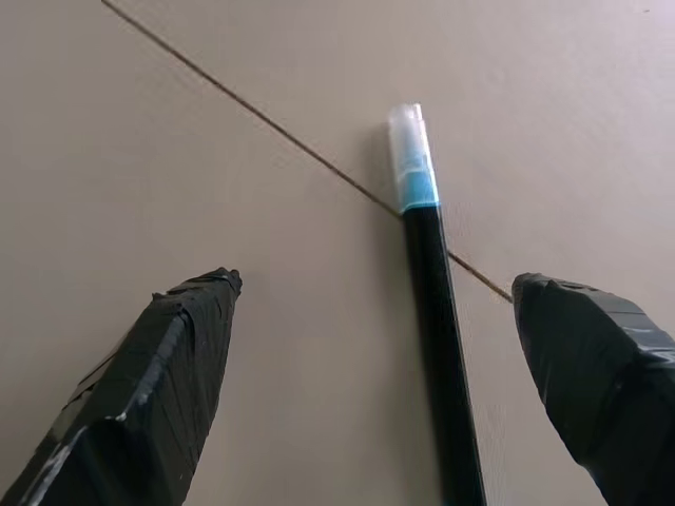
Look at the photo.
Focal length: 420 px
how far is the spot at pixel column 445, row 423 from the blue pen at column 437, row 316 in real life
2.8 centimetres
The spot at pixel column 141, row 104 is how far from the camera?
12.9 centimetres
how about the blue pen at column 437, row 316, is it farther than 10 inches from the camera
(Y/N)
N
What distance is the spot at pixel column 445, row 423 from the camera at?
10.9 centimetres
